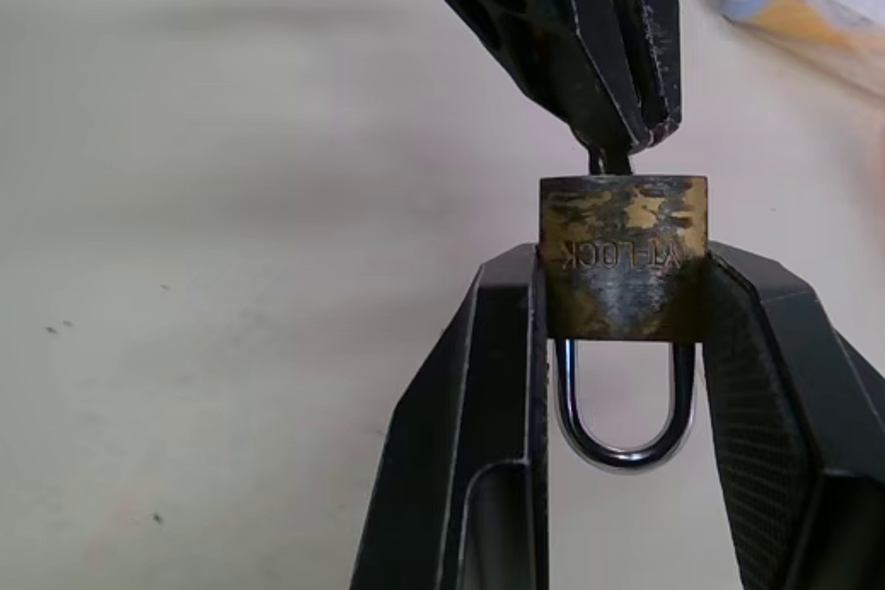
Would you say the brass padlock is wider than 13 millimeters? Answer: yes
Depth to the key, please. Answer: approx. 109 millimeters
Find the distance between the silvery shackle and the camera. Answer: approx. 104 millimeters
